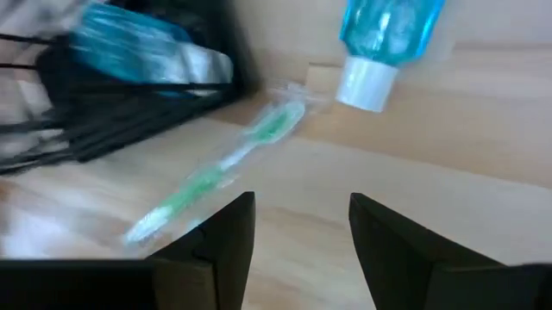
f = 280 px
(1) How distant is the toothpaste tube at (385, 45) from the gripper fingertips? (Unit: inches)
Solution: 3.0 inches
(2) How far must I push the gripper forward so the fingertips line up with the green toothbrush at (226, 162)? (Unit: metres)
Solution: 0.071 metres
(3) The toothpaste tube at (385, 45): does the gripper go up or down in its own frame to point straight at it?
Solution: up
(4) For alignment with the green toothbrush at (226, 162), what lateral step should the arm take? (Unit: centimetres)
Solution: left by 4.2 centimetres
